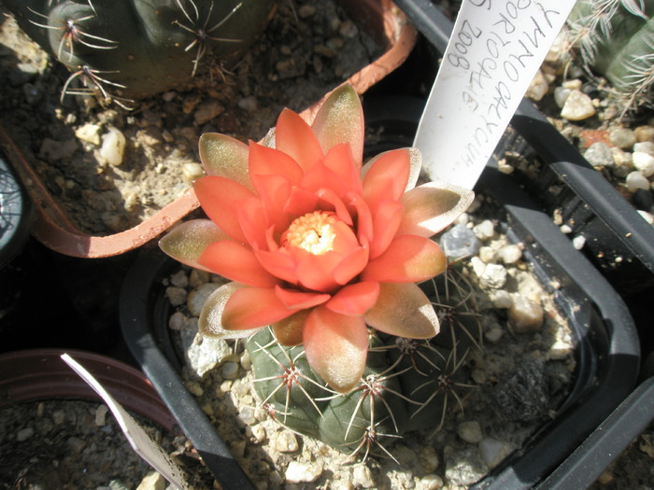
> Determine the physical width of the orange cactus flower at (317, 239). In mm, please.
42mm
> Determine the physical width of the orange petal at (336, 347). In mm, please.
10mm
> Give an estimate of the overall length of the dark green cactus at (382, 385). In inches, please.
1.6in
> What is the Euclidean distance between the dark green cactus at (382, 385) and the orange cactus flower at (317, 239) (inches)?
1.3in
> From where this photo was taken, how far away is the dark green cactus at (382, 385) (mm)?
146mm
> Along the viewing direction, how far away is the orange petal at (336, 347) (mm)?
121mm
